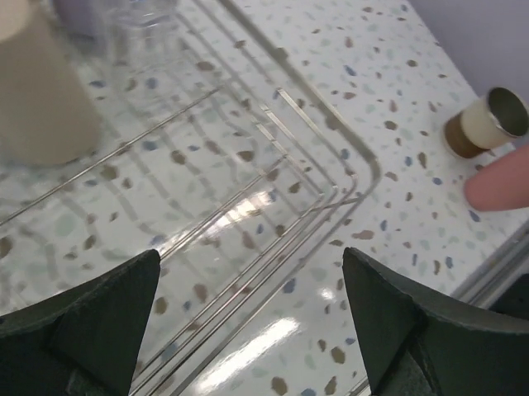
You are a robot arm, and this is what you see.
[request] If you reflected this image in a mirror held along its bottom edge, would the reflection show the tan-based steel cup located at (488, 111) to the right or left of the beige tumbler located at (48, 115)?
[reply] Right
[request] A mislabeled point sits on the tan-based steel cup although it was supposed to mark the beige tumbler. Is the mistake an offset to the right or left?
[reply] Right
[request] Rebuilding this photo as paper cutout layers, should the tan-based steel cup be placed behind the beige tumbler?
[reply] Yes
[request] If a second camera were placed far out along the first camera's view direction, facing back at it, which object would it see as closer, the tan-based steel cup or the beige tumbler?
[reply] The tan-based steel cup
